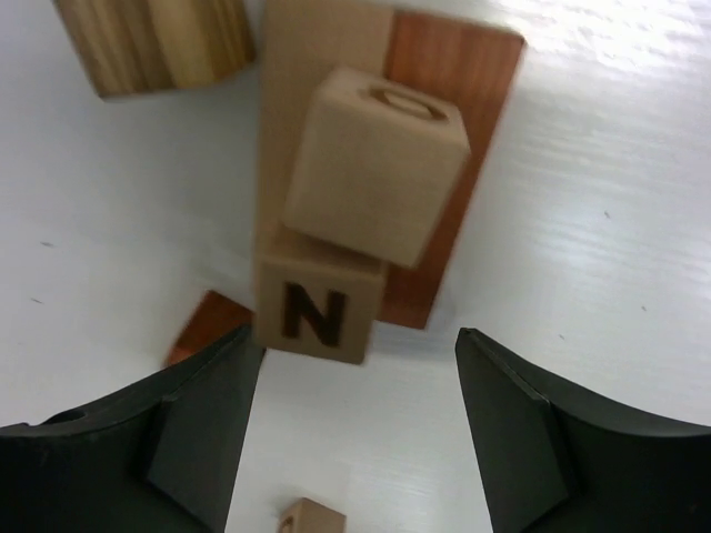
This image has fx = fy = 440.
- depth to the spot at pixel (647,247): 134 millimeters
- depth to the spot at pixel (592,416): 71 millimeters
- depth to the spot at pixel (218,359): 106 millimeters
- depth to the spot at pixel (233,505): 259 millimeters
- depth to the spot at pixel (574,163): 123 millimeters
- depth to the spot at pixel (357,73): 98 millimeters
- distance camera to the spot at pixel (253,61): 114 millimeters
